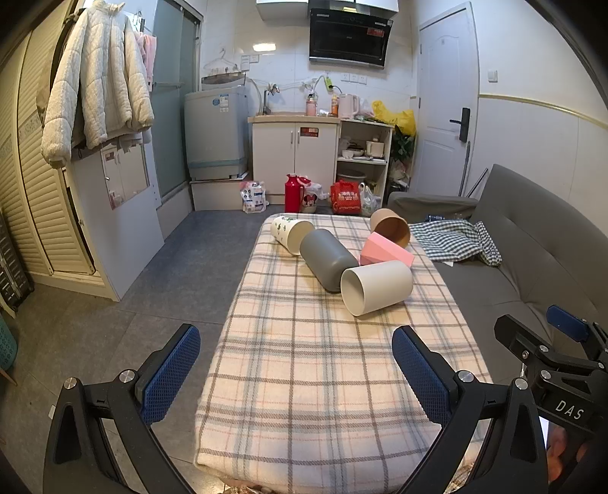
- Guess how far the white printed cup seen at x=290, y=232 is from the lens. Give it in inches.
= 17.4
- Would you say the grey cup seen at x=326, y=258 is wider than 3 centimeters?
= Yes.
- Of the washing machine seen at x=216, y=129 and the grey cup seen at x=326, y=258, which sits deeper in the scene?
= washing machine
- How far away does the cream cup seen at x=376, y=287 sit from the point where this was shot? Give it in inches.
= 12.3
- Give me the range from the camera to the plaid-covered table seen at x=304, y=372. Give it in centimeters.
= 26.4
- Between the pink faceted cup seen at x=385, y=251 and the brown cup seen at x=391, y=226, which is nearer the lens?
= pink faceted cup
